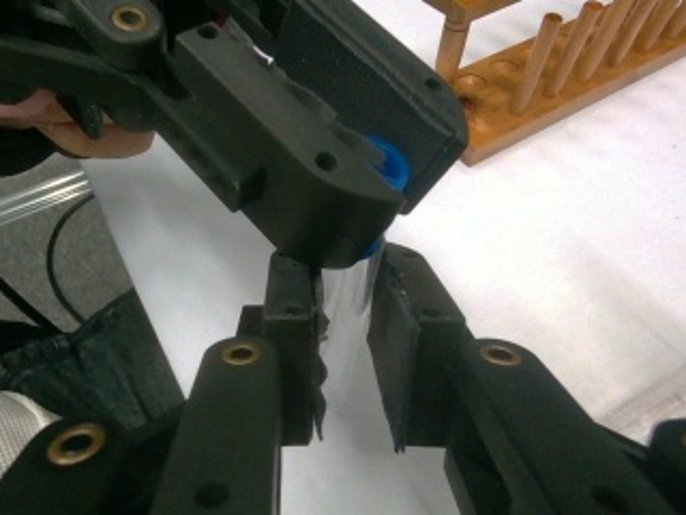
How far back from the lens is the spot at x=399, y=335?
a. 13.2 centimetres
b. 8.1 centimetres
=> b.
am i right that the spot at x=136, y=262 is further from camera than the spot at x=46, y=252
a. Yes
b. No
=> b.
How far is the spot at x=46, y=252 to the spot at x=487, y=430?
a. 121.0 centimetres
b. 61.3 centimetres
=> a.
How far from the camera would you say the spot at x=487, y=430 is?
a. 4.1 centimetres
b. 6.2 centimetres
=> b.
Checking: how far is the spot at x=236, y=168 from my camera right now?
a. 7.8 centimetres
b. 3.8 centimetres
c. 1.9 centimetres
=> a.
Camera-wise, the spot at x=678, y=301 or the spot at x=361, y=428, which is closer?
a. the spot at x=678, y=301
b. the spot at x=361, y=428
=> b.
